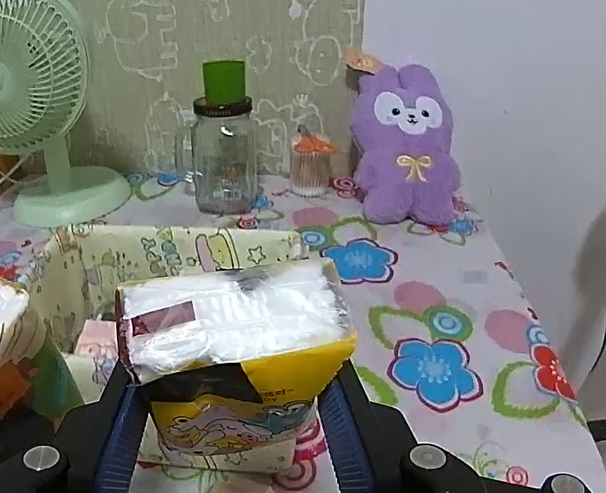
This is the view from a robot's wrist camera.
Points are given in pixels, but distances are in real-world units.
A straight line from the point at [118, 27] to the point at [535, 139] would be sixty-six centimetres long.
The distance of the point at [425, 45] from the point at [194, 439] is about sixty-five centimetres.
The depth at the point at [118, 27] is sixty-one centimetres.
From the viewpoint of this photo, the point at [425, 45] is sixty-three centimetres away.
